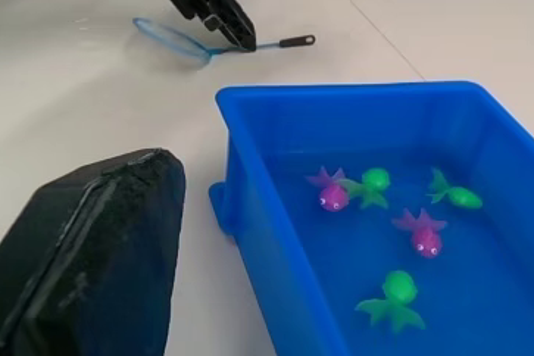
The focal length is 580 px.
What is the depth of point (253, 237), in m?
0.29
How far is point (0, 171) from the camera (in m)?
0.34
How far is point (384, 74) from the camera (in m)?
0.55
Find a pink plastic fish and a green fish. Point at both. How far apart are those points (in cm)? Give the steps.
Pink plastic fish: at (427, 241), depth ≈ 34.6 cm
Green fish: at (374, 181), depth ≈ 37.8 cm
Difference across the image ≈ 4.6 cm
Depth difference = 37.8 − 34.6 = 3.2 cm
Total distance = √(difference across the image² + depth difference²) = √(4.6² + 3.2²) = 5.6 cm
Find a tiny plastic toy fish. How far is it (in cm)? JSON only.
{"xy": [459, 196], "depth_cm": 39.0}
